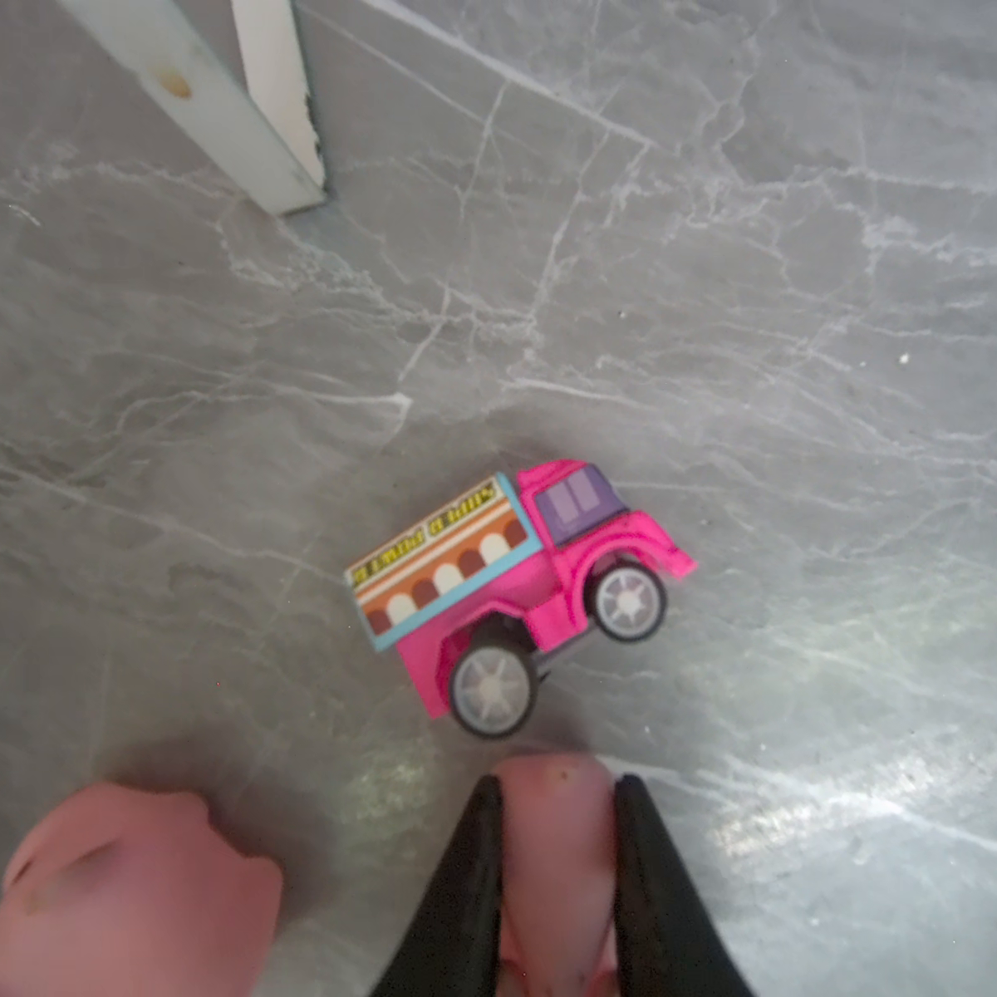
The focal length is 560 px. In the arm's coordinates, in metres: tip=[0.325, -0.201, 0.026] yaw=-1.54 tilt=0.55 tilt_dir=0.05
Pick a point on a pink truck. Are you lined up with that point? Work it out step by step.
Pink truck: pixel (500, 576)
Where the gripper would land: (556, 812)
Gap right in the picture ≈ -0.009 m
Gap up in the picture ≈ 0.038 m
Picture right, in the arm's axes = (cos(yaw), sin(yaw)) = (cos(-1.54), sin(-1.54)) = (0.031, -1.000)
Picture up, in the arm's axes = (-sin(yaw), cos(yaw)) = (1.000, 0.031)
Move = gap right · picture right + gap up · picture up = -0.009 · (0.031, -1.000) + 0.038 · (1.000, 0.031) = (0.038, 0.010) m
New position = tip + move = (0.325, -0.201) + (0.038, 0.010) = (0.363, -0.191) m
Length of the move = √(0.038² + 0.010²) = 0.039 m
Lined up (within 0.02 m)? 0.039 ≥ 0.02, so no
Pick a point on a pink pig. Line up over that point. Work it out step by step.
Pink pig: pixel (135, 911)
Where the gripper would land: (556, 812)
Gap right in the picture ≈ -0.066 m
Gap up in the picture ≈ -0.012 m
Picture right, in the arm's axes = (cos(yaw), sin(yaw)) = (cos(-1.54), sin(-1.54)) = (0.031, -1.000)
Picture up, in the arm's axes = (-sin(yaw), cos(yaw)) = (1.000, 0.031)
Move = gap right · picture right + gap up · picture up = -0.066 · (0.031, -1.000) + (-0.012) · (1.000, 0.031) = (-0.014, 0.066) m
New position = tip + move = (0.325, -0.201) + (-0.014, 0.066) = (0.311, -0.135) m
Length of the move = √((-0.014)² + 0.066²) = 0.067 m
Lined up before moving (within 0.02 m)? 0.067 ≥ 0.02, so no
